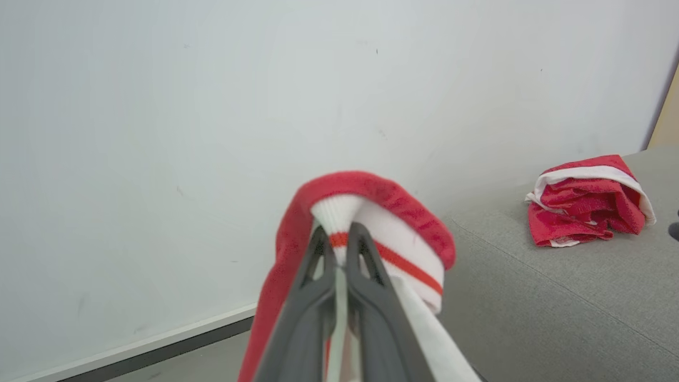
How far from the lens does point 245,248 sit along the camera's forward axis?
0.730 m

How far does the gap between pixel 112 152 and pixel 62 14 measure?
7.87 inches

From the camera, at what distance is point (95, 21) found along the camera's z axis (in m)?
0.485

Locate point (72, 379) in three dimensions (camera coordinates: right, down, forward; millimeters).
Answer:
(-517, 365, 628)

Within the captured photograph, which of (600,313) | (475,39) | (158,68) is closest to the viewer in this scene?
(600,313)

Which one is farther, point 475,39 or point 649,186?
point 475,39

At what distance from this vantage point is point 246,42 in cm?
59.2

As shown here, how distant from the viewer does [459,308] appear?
60.3cm

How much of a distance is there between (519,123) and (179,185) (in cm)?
91.1

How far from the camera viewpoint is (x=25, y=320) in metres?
0.568

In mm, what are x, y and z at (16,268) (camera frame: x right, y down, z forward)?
(-528, 126, 536)

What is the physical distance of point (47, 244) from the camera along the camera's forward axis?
1.797 ft

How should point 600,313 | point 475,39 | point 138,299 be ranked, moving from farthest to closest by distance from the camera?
point 475,39
point 138,299
point 600,313

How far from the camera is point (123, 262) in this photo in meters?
0.617

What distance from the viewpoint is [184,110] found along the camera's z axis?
0.581m

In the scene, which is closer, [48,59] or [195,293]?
[48,59]

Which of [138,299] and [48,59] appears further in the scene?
[138,299]

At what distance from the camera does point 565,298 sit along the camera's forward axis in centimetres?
46.2

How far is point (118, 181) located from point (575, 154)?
136.2 centimetres

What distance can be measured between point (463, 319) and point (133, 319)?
0.629 metres

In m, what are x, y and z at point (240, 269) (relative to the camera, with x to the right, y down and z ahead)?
(-0.213, 0.170, 0.741)

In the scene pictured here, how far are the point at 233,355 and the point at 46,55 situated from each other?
63.0 cm

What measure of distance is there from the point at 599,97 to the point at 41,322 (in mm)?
1604
